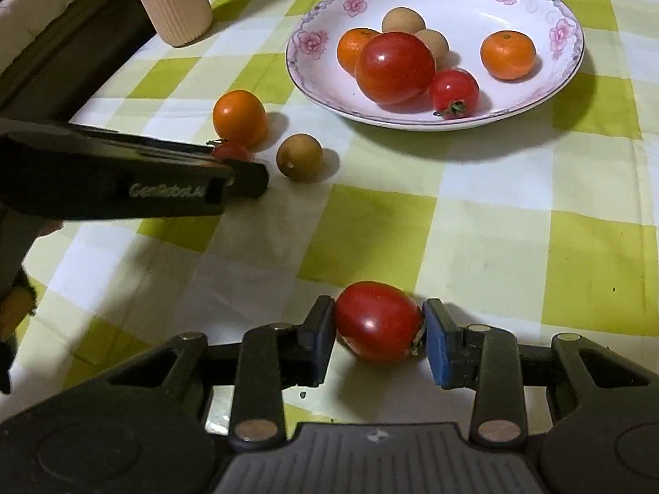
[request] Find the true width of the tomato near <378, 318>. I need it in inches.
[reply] 1.1 inches.
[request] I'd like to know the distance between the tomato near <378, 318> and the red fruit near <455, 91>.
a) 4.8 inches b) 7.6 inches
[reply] a
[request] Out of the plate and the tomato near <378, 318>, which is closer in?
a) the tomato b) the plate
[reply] a
